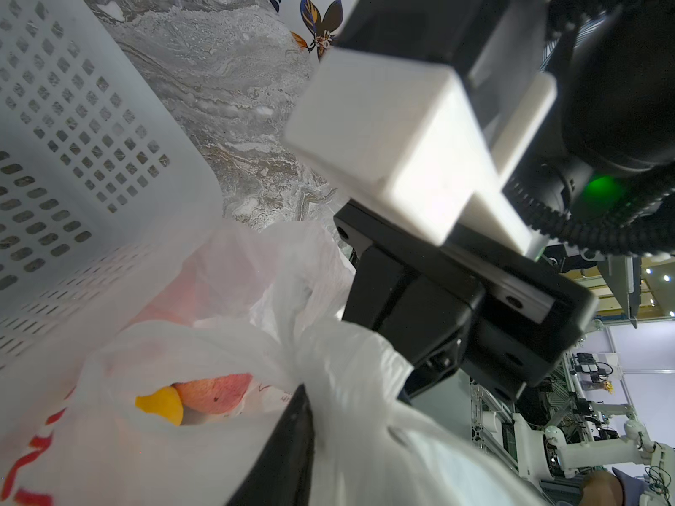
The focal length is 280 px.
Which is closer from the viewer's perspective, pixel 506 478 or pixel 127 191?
pixel 506 478

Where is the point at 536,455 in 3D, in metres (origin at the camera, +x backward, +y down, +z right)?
(-0.813, 0.545, 0.576)

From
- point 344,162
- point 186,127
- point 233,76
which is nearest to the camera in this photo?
point 344,162

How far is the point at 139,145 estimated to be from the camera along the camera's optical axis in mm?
196

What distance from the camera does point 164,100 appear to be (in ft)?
0.994

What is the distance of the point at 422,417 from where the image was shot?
0.074 metres

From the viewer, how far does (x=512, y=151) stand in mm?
67

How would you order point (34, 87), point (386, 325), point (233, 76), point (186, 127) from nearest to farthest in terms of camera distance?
point (386, 325) → point (34, 87) → point (186, 127) → point (233, 76)

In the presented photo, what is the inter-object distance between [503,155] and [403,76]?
36mm

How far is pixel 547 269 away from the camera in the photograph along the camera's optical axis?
3.87 inches

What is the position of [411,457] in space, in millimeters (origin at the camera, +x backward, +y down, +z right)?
(-65, 43, 17)

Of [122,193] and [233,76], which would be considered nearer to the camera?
[122,193]

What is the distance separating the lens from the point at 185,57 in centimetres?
33.3

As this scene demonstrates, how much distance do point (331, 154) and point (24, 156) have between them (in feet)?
0.899

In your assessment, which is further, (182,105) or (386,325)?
(182,105)

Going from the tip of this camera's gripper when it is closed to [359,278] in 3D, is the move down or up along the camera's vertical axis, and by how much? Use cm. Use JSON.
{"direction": "up", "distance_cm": 3.5}

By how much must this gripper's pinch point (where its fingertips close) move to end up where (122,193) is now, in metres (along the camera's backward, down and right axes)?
(-0.122, -0.088, -0.166)

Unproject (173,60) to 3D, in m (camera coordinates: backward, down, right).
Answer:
(-0.320, -0.205, -0.185)

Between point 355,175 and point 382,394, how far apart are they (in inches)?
2.15

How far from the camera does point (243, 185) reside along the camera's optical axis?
13.93 inches

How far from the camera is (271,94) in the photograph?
1.420ft

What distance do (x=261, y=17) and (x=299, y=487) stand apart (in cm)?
58.4

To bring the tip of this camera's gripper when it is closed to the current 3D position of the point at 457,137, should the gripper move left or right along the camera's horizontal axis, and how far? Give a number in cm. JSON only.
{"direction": "right", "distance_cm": 1.8}

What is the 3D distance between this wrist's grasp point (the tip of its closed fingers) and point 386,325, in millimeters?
30

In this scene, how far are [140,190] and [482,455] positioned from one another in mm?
247

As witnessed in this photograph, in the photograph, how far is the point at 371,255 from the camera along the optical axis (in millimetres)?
127
